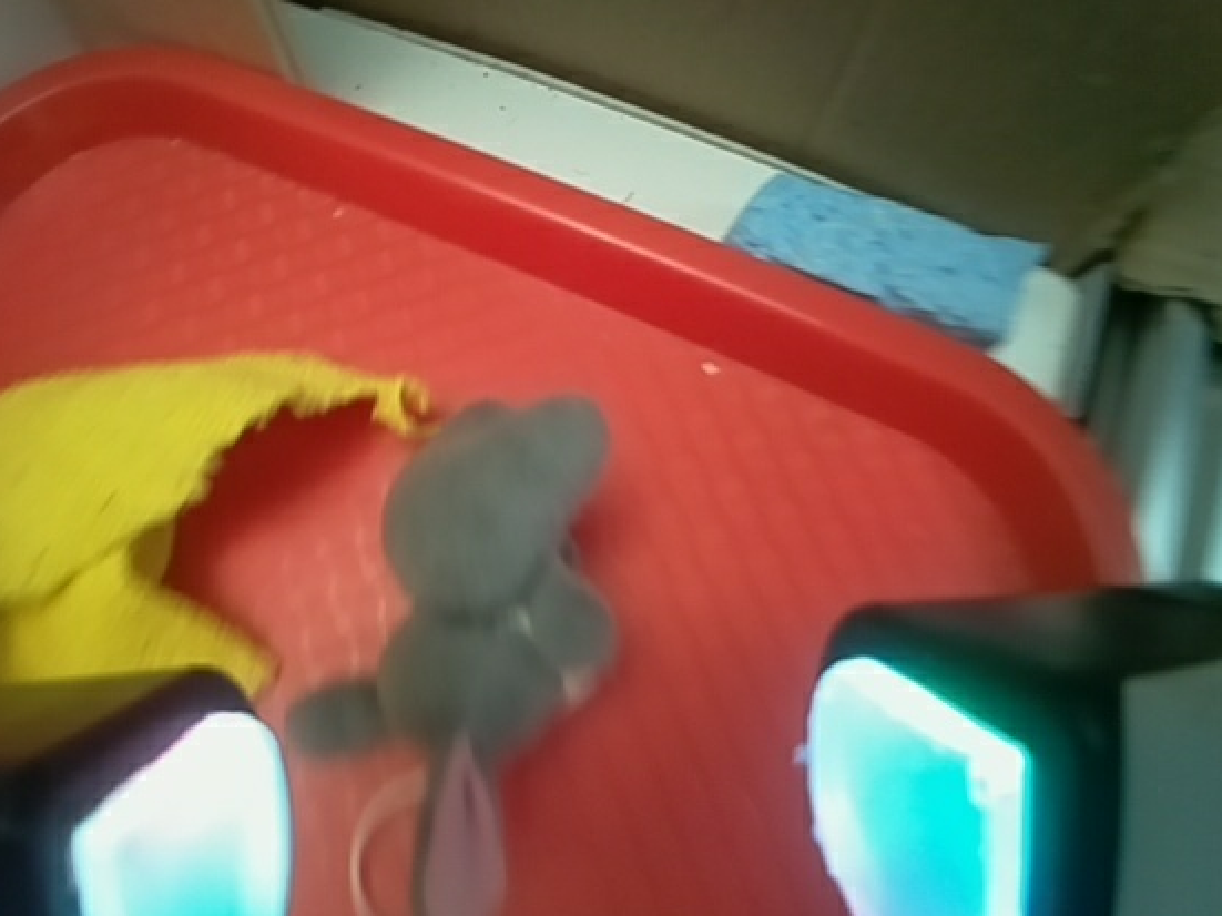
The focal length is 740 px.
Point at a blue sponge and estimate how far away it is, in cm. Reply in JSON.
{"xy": [890, 256], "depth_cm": 16.2}
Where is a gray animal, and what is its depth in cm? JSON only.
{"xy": [484, 599], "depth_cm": 11.7}
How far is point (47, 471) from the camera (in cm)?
13.7
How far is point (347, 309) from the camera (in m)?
0.173
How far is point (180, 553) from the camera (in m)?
0.156
